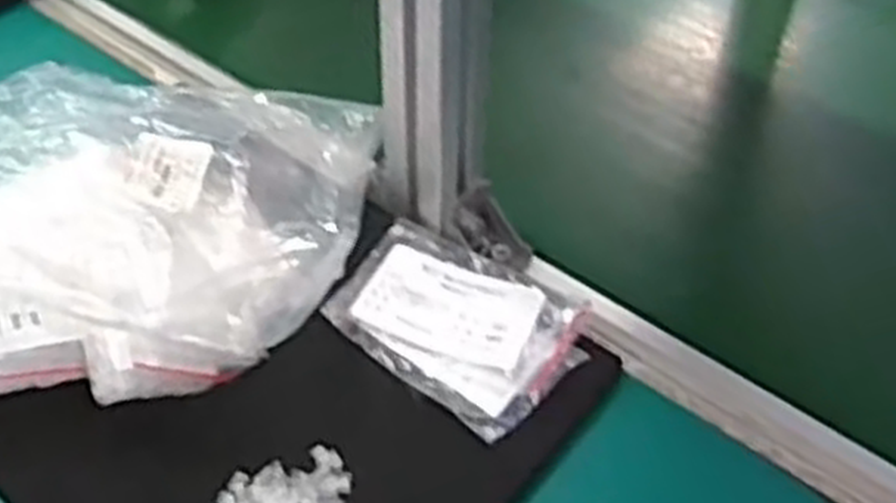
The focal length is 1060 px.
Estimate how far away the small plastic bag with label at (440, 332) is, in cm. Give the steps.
Endpoints: (368, 253), (552, 388)
Actual size ~ 12.1 cm
Apparent size = sqrt((552 - 368)**2 + (388 - 253)**2) = 228 px
Depth = focal length * actual size / apparent size = 1060 * 12.1 / 228 = 56.3 cm
